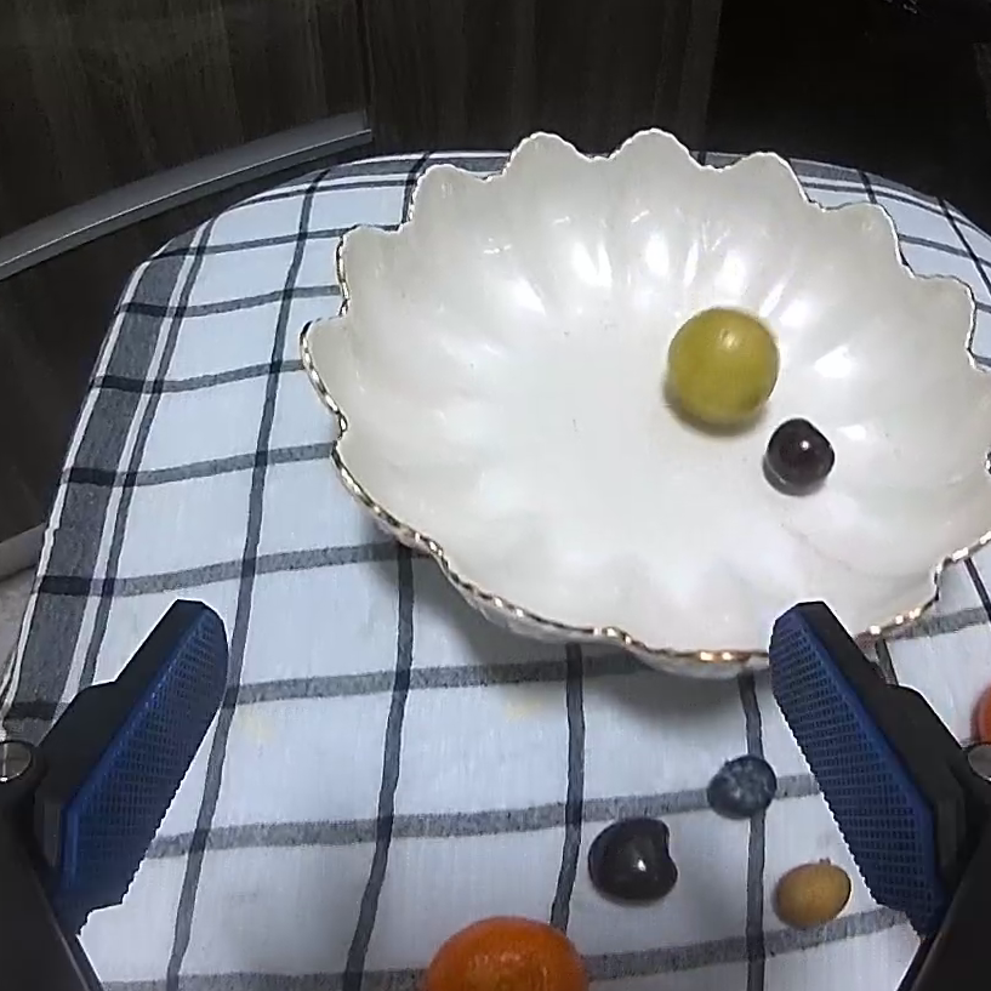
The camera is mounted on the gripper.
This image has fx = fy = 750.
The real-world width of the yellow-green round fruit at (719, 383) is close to 4.8 cm.
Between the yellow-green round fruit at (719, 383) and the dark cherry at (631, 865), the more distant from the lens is the yellow-green round fruit.
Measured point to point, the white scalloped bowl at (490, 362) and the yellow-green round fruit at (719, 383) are 10.4 cm apart.
